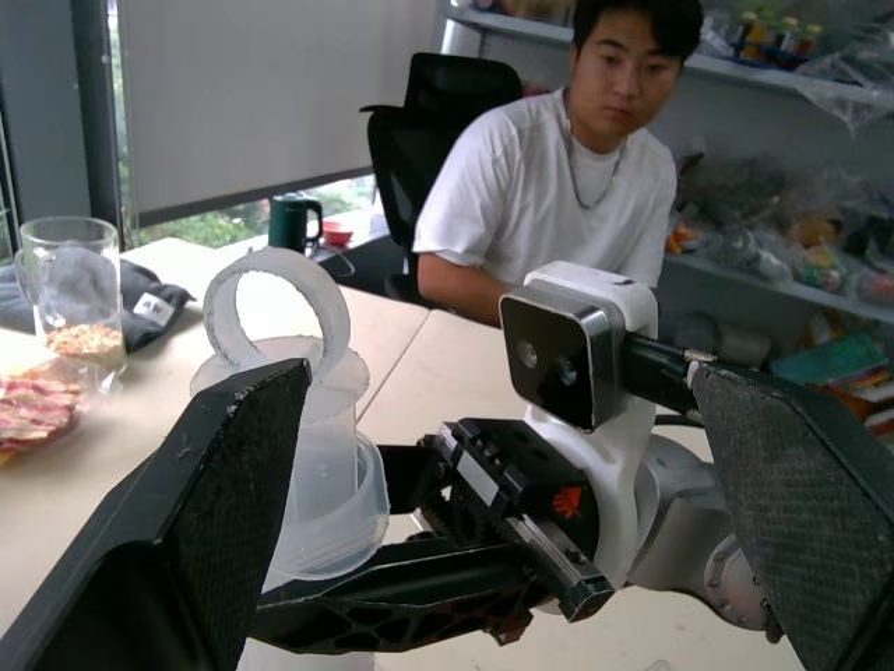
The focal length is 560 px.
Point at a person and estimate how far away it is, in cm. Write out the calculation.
Position in the image: (559, 182)
Edges: (457, 141), (675, 176)
Size in the image = sqrt((675 - 457)^2 + (176 - 141)^2) = 221 px
Real size: about 39.0 cm
Distance = focal length * real size / size in the image = 560 * 39.0 / 221 = 98.8 cm
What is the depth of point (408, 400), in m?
0.52
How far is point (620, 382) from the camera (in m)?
0.16
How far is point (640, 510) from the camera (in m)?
0.20
